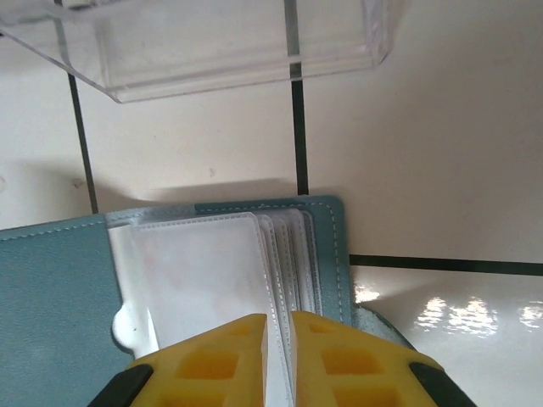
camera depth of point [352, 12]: 3.9 inches
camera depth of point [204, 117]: 4.9 inches
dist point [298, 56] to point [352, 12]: 0.8 inches
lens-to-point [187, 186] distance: 5.3 inches
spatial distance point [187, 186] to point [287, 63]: 2.4 inches
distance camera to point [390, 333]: 4.5 inches
